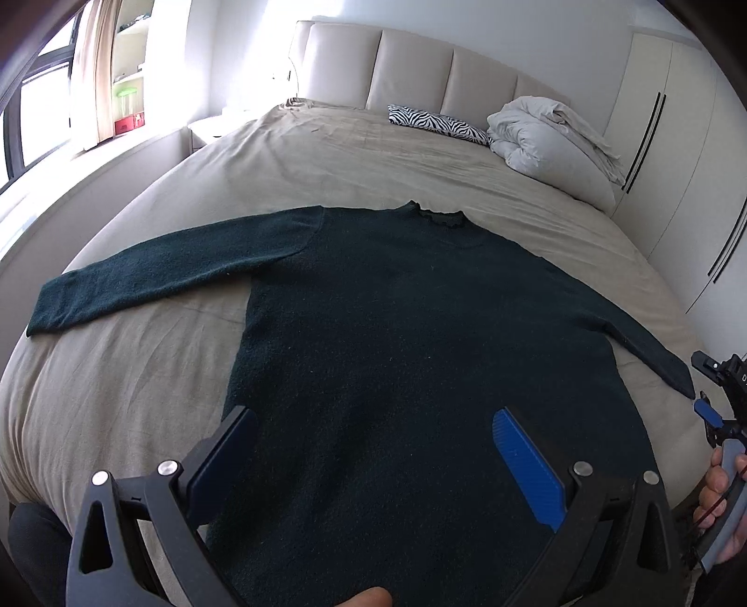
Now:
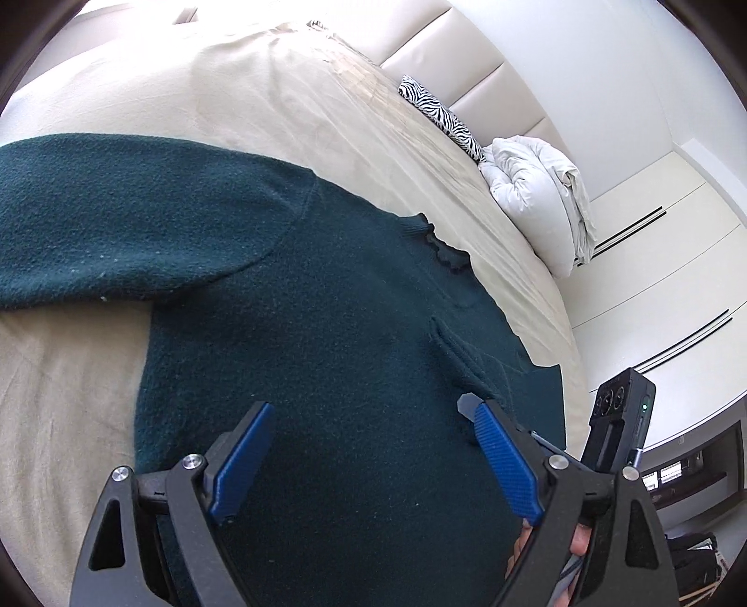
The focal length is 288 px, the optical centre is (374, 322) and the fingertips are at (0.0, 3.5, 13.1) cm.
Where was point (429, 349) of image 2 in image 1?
[432, 273]
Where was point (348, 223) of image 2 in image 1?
[352, 223]
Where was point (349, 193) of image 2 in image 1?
[351, 208]
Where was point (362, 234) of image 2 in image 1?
[364, 225]
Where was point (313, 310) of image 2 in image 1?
[335, 267]
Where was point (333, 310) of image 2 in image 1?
[350, 266]
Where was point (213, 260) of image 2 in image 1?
[276, 256]
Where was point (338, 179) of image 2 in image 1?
[342, 204]
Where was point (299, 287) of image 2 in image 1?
[324, 257]
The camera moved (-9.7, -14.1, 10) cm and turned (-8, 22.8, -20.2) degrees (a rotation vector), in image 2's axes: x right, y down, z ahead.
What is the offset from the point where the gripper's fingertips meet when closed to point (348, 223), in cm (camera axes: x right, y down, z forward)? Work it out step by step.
Match in image 1: (352, 223)
Lens distortion: small
With the camera's turn undone = (352, 223) rotated by (8, -22.8, 20.2) degrees = (275, 140)
Disparity in y = 140 - 223 = -83 px
Pixels from centre = 140 - 322 = -182 px
Depth = (focal length * move down - pixels from centre * move ahead) / disparity = (288 * (-14.1) - (-182) * 10) / (-83) = (-4060.8 - (-1820)) / (-83) = -2240.8 / (-83) = 27.0 cm
Right of the camera ≈ -2.6 cm
Down from the camera ≈ -9.6 cm
From the fingertips = (right, down, depth) - fingertips = (-2.6, -9.6, 27.0) - (0.0, 3.5, 13.1) = (-2.6, -13.1, 13.9) cm
Would the fingertips close on that exact spot? no
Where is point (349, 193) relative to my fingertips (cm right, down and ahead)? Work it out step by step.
Match in image 1: (351, 208)
Lens distortion: small
With the camera's turn undone = (351, 208) rotated by (8, -22.8, 20.2) degrees = (280, 122)
Disparity in y = 122 - 193 = -71 px
Pixels from centre = 122 - 322 = -200 px
Depth = (focal length * move down - pixels from centre * move ahead) / disparity = (288 * (-14.1) - (-200) * 10) / (-71) = (-4060.8 - (-2000)) / (-71) = -2060.8 / (-71) = 29.0 cm
Right of the camera ≈ -2.7 cm
Down from the camera ≈ -14.0 cm
From the fingertips = (right, down, depth) - fingertips = (-2.7, -14.0, 29.0) - (0.0, 3.5, 13.1) = (-2.7, -17.5, 15.9) cm
Would the fingertips close on that exact spot? no
